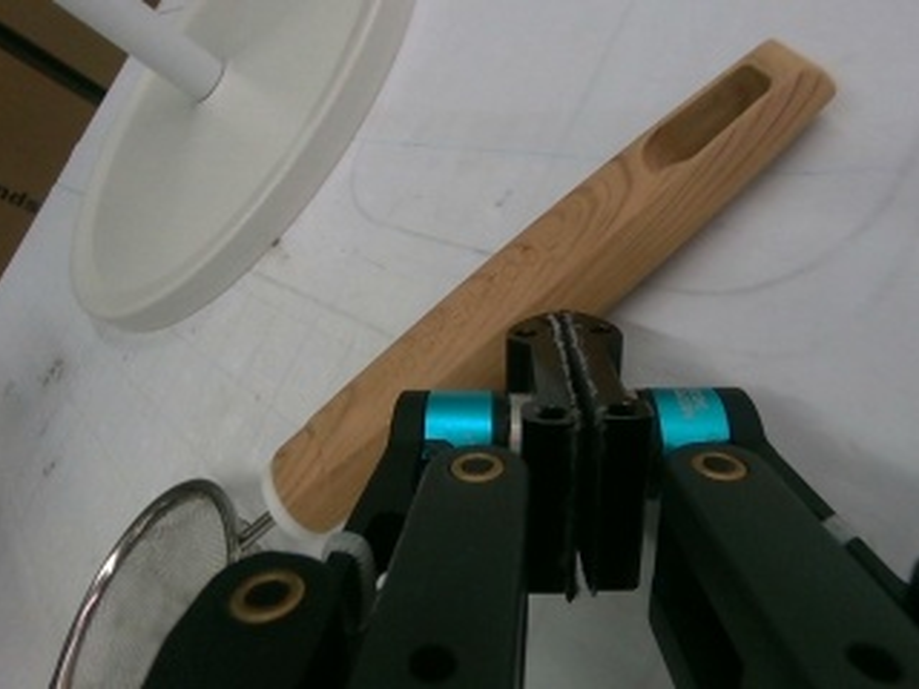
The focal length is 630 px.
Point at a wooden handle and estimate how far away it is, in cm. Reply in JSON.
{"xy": [638, 208], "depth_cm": 9.6}
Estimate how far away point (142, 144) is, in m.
0.285
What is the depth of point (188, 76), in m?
0.243
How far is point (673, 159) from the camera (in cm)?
9.7
